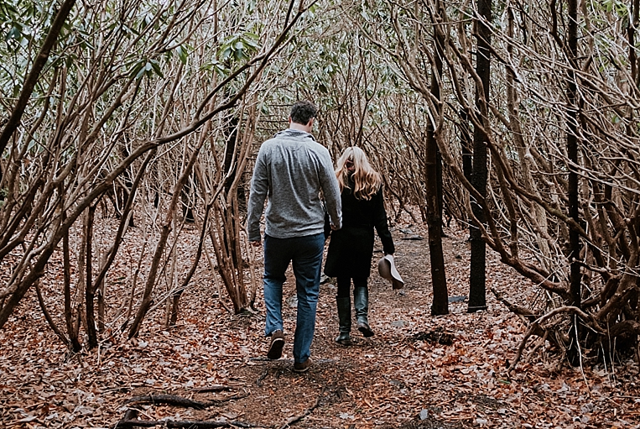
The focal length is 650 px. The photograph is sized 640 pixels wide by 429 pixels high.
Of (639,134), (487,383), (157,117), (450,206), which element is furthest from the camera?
(450,206)

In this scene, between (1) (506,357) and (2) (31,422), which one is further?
(1) (506,357)

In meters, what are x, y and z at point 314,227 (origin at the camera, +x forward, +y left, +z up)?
(4.98, 0.04, -0.10)

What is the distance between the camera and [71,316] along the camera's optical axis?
5079mm

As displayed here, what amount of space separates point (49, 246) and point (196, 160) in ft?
7.67

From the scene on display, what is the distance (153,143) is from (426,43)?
3664 mm

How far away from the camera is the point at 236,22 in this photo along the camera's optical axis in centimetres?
686

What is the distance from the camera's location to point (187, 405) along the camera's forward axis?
4.28 metres

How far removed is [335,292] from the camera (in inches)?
342

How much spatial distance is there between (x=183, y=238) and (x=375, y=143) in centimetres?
531

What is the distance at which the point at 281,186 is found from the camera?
4991 mm

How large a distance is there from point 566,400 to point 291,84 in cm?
661

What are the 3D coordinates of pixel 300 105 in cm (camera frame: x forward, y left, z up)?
(515, 15, 87)

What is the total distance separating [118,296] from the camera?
8.40 meters

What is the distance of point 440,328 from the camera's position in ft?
20.6

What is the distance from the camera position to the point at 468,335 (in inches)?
237

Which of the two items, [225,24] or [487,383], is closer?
[487,383]

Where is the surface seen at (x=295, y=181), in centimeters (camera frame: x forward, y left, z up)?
(499, 19, 25)

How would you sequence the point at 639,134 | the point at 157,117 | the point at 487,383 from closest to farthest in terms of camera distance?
the point at 639,134, the point at 487,383, the point at 157,117

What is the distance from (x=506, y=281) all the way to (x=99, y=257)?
5.22 meters

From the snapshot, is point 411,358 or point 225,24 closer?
point 411,358

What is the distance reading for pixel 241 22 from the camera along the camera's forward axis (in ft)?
21.5

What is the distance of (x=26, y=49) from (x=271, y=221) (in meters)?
2.27
